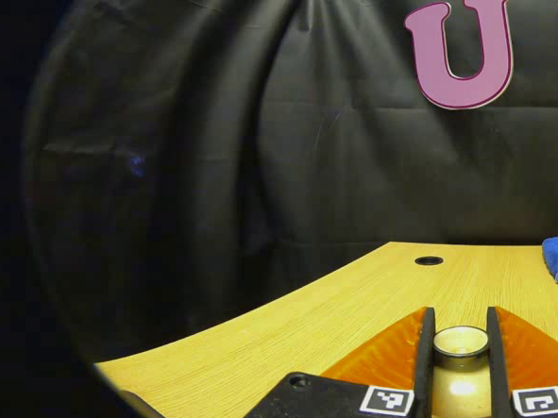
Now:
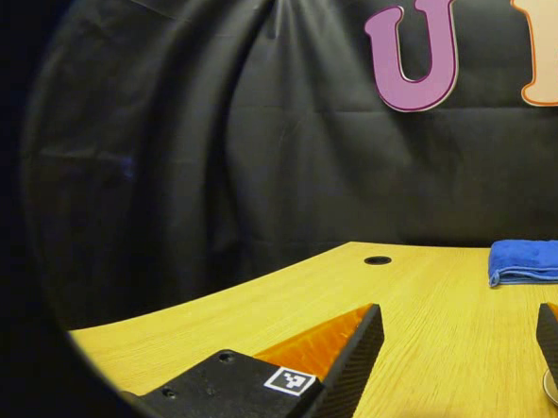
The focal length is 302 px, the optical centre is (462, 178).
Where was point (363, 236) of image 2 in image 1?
[404, 235]
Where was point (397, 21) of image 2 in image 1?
[443, 17]
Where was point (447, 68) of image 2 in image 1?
[500, 66]
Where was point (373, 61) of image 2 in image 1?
[415, 58]
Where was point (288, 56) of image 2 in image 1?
[323, 49]
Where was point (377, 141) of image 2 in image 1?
[420, 138]
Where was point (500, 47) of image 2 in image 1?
[548, 48]
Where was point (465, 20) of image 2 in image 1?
[514, 19]
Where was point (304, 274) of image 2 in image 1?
[358, 277]
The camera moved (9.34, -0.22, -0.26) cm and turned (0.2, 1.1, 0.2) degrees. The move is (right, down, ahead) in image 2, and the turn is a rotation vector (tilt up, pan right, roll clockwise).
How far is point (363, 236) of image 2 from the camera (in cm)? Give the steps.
Same point in image 1: (404, 235)
Lens distortion: too large to triangulate
Depth ≈ 70.8 cm
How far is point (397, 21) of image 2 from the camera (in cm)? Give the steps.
Same point in image 1: (443, 17)
Lens distortion: too large to triangulate
Depth ≈ 61.4 cm
